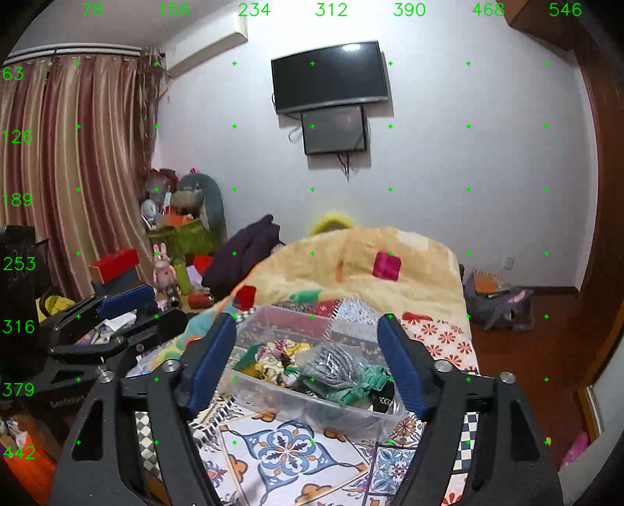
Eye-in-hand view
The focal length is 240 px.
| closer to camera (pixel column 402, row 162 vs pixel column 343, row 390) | pixel column 343, row 390 |
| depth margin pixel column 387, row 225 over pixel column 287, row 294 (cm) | 78 |
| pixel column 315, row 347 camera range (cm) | 30 |
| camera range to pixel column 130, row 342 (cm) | 10 |
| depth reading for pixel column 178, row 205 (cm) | 173 |
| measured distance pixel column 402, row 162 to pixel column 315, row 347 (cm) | 136 |
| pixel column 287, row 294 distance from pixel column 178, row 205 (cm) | 150 |
